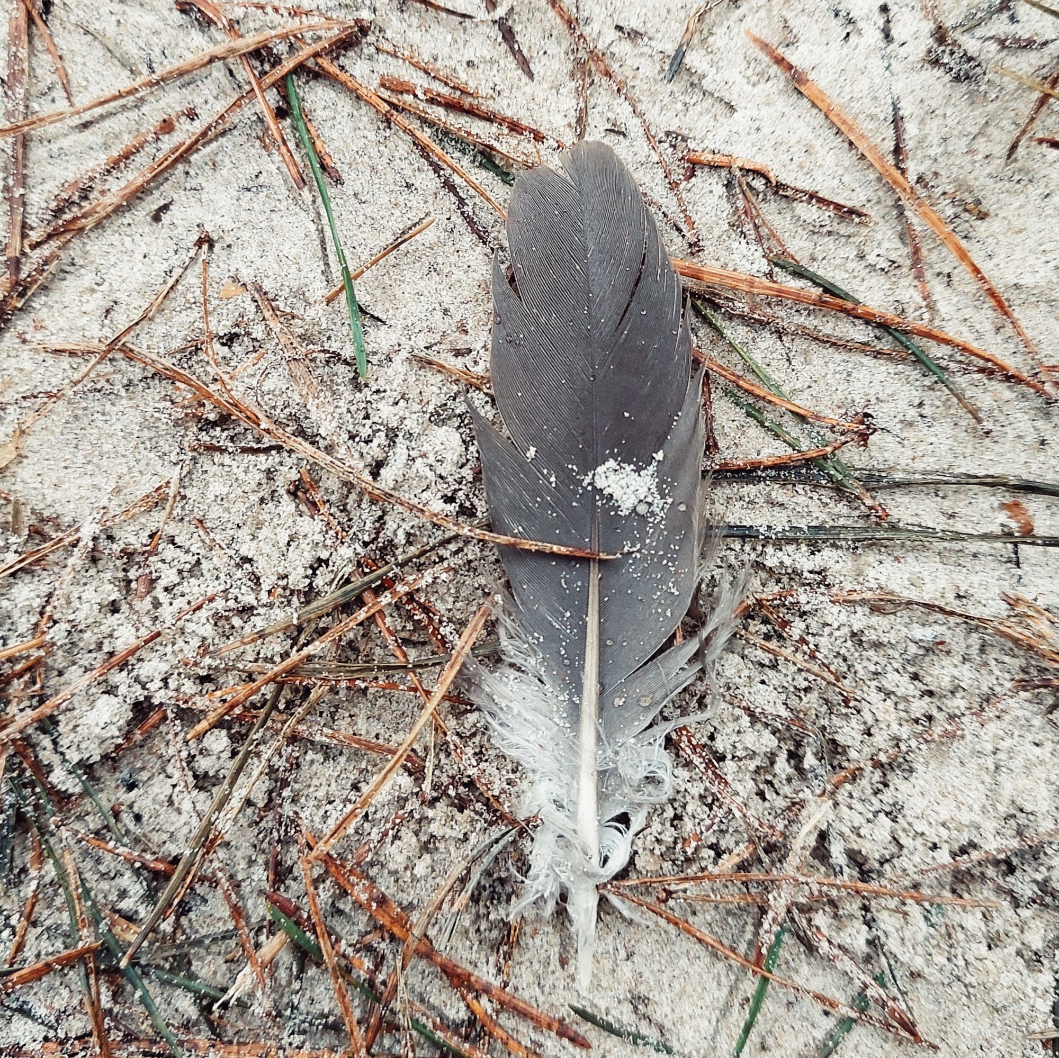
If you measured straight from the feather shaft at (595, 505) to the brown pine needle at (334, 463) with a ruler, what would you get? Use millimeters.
Around 31 millimeters, point to point.
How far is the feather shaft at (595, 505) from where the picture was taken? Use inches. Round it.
I'd estimate 4 inches.
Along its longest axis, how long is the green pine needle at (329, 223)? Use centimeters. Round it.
About 4 centimeters, I think.
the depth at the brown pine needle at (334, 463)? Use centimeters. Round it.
Maybe 10 centimeters.
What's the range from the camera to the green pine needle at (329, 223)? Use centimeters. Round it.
The green pine needle at (329, 223) sits about 11 centimeters away.
